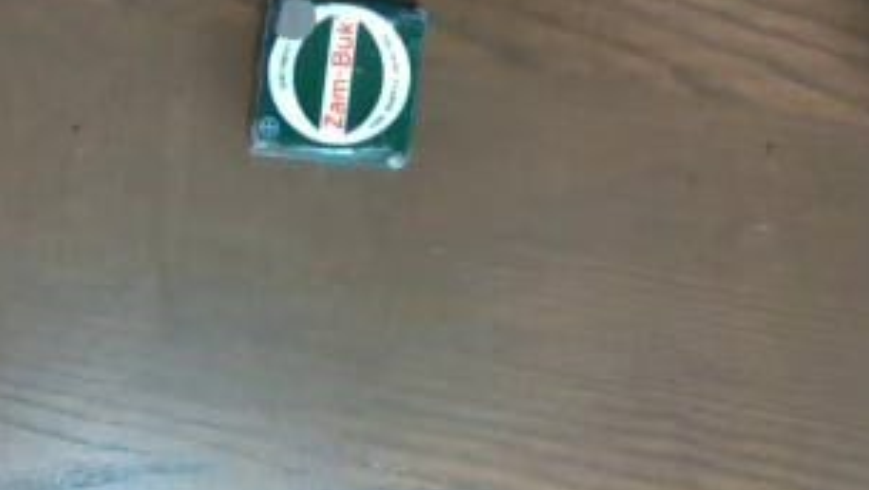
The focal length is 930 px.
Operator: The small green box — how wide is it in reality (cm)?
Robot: 6.1 cm.
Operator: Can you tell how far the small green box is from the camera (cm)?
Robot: 36.3 cm.
